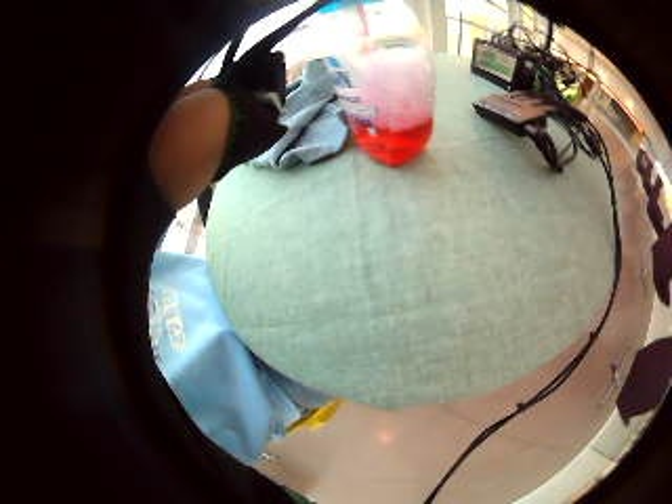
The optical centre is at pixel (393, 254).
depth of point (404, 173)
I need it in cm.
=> Around 14.1 cm.
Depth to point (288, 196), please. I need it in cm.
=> Around 15.4 cm.
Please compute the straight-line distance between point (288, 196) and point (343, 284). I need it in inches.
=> Around 4.6 in.
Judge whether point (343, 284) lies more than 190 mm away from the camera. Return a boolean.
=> False
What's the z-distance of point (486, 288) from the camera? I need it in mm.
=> Around 106 mm.
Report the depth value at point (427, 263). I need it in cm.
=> Around 11.6 cm.
